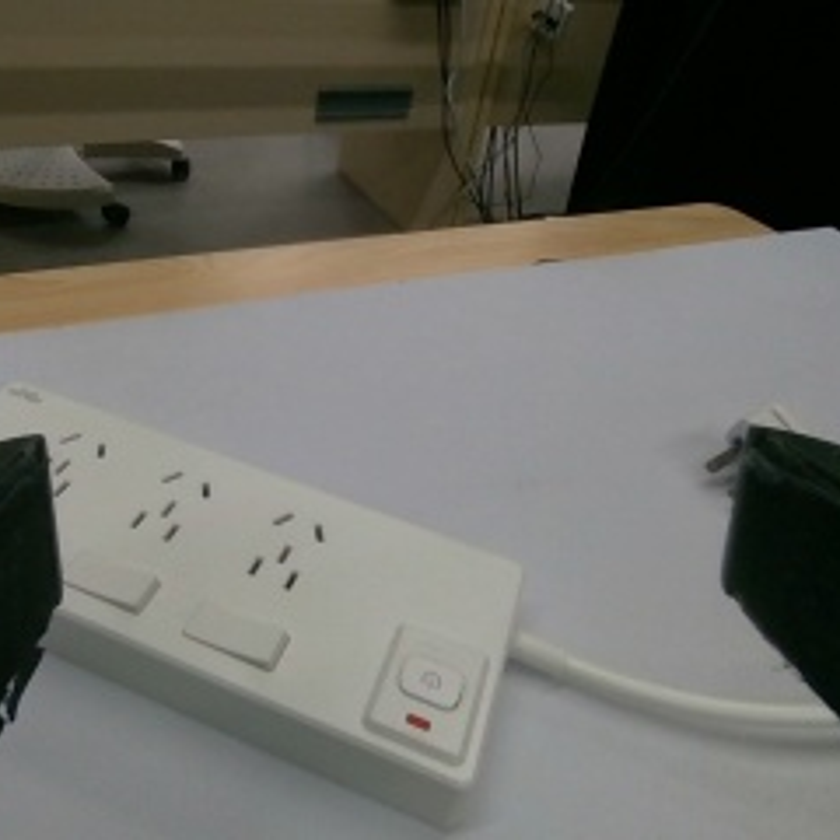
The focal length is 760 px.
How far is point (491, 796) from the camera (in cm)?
22.3
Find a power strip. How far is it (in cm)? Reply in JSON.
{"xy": [281, 610], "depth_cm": 23.6}
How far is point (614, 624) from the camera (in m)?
0.277
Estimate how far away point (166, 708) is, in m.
0.234
